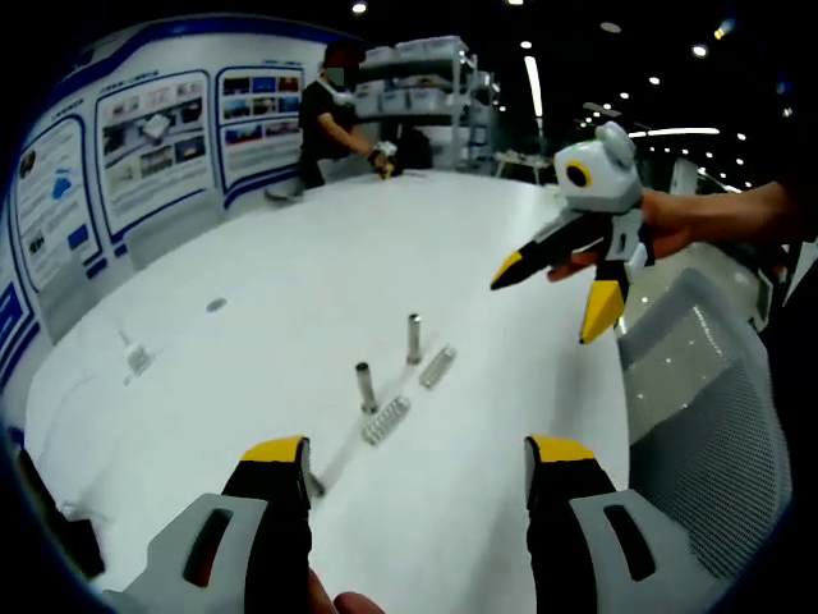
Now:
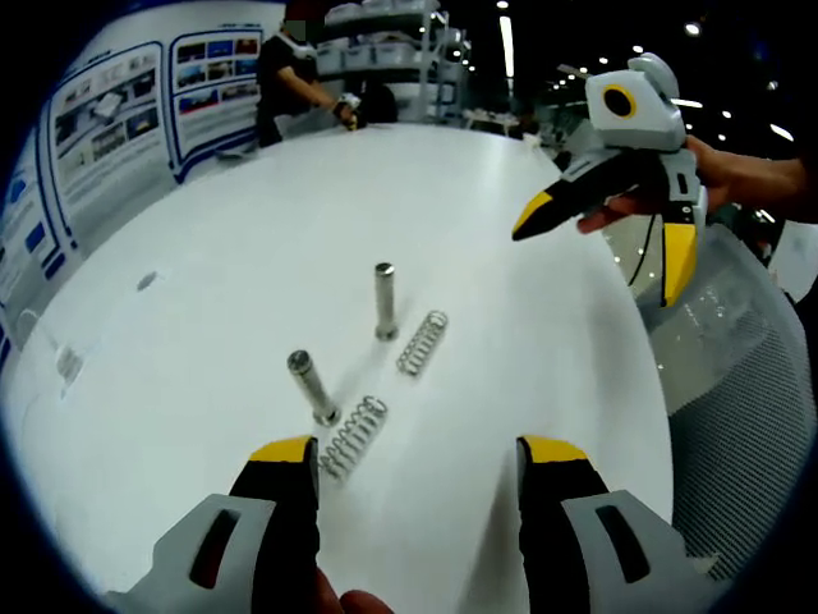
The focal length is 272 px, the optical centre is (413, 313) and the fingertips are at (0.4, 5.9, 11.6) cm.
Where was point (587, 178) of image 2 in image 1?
[553, 238]
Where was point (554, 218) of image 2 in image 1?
[523, 272]
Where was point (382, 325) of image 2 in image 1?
[411, 355]
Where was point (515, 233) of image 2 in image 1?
[493, 284]
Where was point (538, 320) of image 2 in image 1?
[523, 353]
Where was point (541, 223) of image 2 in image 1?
[513, 276]
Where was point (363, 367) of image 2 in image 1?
[396, 381]
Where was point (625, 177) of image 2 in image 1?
[587, 234]
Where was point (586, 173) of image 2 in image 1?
[552, 234]
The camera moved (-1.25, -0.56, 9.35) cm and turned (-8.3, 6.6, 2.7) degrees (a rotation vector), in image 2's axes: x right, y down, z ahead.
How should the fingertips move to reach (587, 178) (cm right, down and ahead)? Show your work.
Match in image 1: (553, 238)
Lens distortion: too large to triangulate
Depth ≈ 16.0 cm
Right of the camera ≈ 13.5 cm
Down from the camera ≈ -10.5 cm
Offset = (right, down, depth) - fingertips = (13.5, -10.5, 16.0) - (0.4, 5.9, 11.6) = (13.1, -16.4, 4.4) cm
Between the fingers? no
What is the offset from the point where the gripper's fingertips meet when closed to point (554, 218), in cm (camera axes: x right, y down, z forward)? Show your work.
Match in image 1: (523, 272)
Lens distortion: too large to triangulate
Depth ≈ 18.2 cm
Right of the camera ≈ 11.0 cm
Down from the camera ≈ -7.4 cm
Offset = (right, down, depth) - fingertips = (11.0, -7.4, 18.2) - (0.4, 5.9, 11.6) = (10.6, -13.3, 6.6) cm
Between the fingers? no
